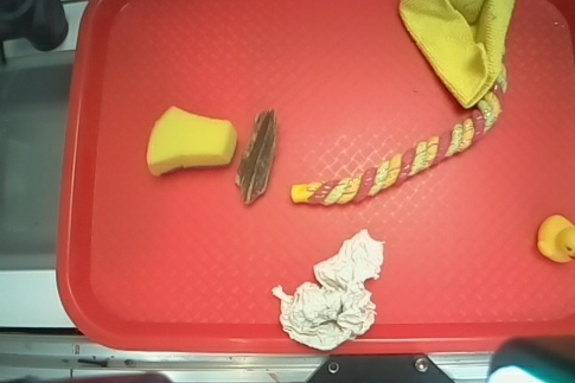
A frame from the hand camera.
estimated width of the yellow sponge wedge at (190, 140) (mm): 39
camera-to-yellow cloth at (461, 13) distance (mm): 299
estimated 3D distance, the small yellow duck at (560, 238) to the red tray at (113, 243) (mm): 330
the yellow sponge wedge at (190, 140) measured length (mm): 61
